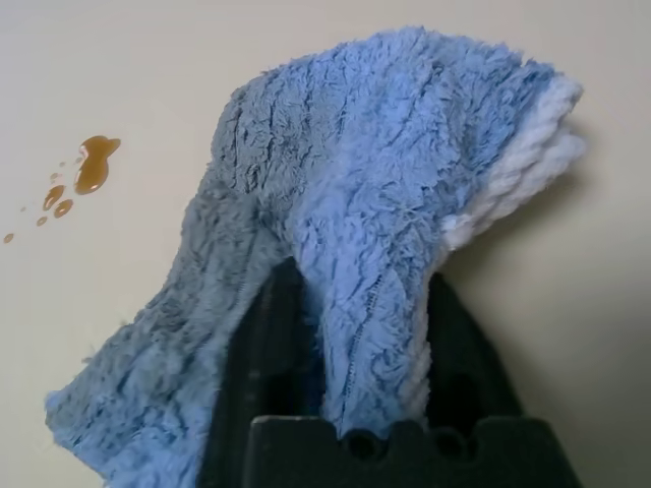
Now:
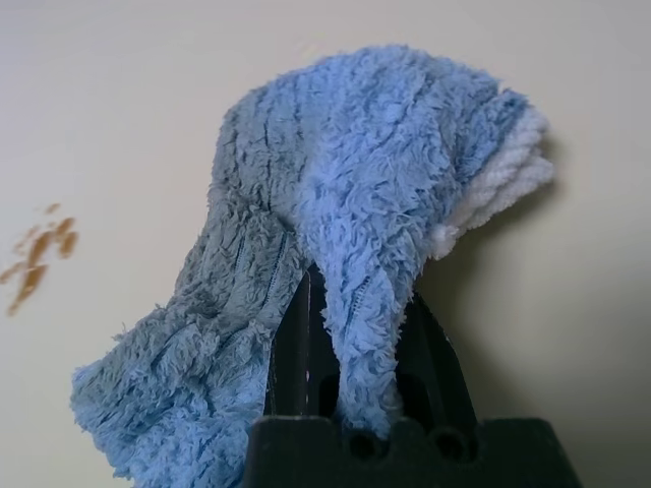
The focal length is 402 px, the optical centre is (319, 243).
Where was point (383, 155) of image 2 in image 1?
moved
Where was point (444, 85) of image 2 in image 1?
moved
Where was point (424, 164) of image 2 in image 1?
moved
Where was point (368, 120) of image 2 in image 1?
moved
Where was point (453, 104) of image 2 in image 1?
moved
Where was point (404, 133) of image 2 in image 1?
moved
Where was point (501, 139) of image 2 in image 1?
moved
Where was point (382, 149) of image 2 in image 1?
moved
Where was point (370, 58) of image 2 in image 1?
moved
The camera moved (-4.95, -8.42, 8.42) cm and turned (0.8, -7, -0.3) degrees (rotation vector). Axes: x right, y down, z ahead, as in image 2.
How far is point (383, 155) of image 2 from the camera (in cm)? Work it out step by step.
Same point in image 1: it moved, so can't triangulate
Estimated depth ≈ 9.3 cm
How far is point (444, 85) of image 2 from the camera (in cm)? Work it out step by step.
Same point in image 1: it moved, so can't triangulate
Estimated depth ≈ 10.0 cm
